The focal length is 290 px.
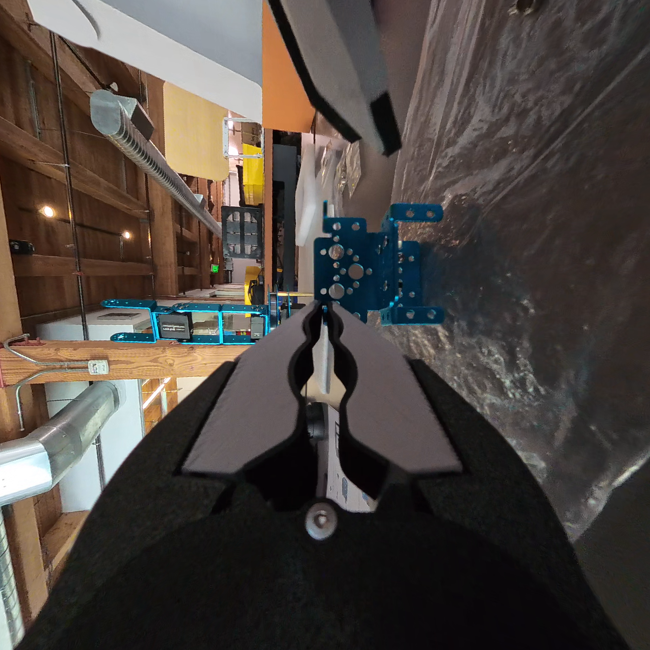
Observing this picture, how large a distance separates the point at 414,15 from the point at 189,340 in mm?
414

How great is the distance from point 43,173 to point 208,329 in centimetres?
312.0

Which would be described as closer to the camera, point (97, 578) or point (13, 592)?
point (97, 578)

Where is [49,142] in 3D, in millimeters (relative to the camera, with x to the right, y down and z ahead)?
(-3448, -2275, 3726)

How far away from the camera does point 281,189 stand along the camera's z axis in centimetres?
130.5

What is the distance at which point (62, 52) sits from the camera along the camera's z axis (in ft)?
11.911

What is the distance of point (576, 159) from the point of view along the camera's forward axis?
88mm

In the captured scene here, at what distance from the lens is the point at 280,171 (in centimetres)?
124.3

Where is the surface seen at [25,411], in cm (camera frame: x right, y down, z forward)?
(-255.2, 74.4, 248.4)

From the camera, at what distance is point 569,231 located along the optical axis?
8.9 centimetres

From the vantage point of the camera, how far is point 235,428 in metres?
0.072

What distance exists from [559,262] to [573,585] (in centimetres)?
8.4

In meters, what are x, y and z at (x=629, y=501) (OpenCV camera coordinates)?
(0.078, 0.045, 0.074)

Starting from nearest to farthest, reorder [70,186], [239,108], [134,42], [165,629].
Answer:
[165,629] < [134,42] < [239,108] < [70,186]

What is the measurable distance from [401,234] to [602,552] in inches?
6.63

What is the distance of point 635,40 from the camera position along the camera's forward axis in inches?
2.95

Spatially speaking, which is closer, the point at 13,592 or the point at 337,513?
the point at 337,513

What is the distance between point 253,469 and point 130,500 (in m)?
0.024

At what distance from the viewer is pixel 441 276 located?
0.151 metres

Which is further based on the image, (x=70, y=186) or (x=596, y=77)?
(x=70, y=186)

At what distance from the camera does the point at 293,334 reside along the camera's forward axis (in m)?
0.107

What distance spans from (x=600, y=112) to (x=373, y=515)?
0.389ft

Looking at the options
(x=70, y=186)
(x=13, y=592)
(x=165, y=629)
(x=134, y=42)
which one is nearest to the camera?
(x=165, y=629)
